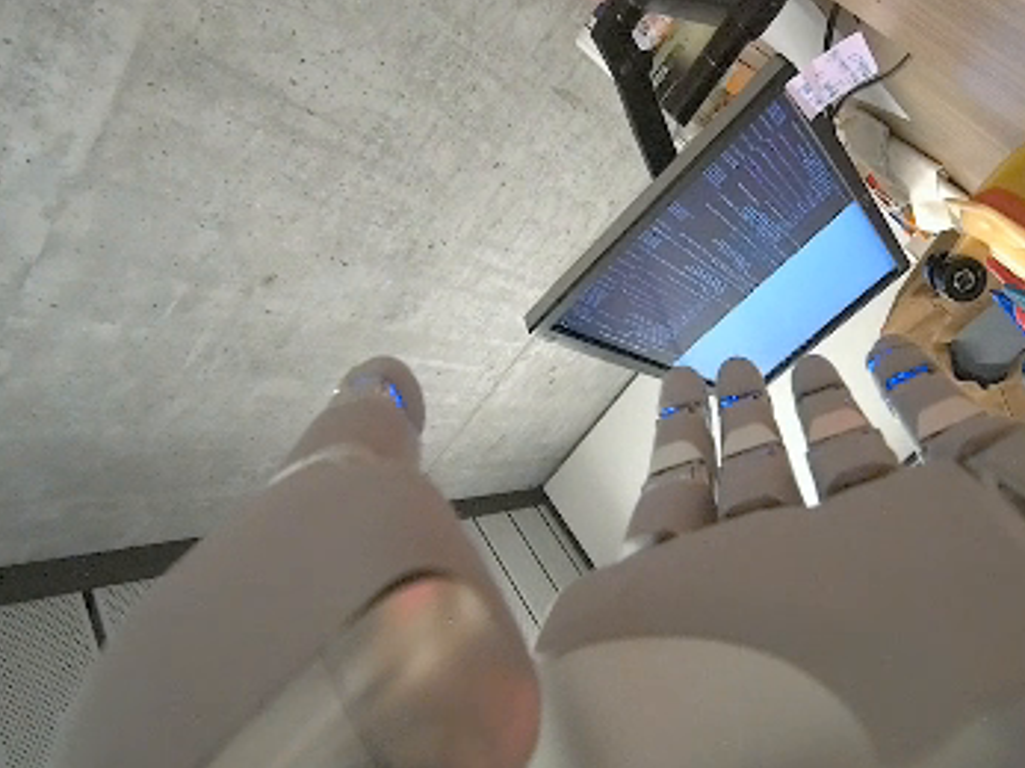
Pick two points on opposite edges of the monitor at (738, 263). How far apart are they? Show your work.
Actual span ~ 35.7 cm
Edges: (635, 367), (846, 156)
Span in the image = sqrt((846 - 635)**2 + (367 - 156)**2) = 298 px
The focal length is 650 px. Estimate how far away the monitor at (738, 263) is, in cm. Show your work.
Depth = focal length * actual span / span in the image = 650 * 35.7 / 298 = 77.9 cm
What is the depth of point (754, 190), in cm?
73.2
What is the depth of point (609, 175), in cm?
161.8
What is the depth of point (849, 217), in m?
0.877
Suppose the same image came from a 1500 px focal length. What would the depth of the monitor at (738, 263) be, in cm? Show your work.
Depth = focal length * actual span / span in the image = 1500 * 35.7 / 298 = 179.7 cm
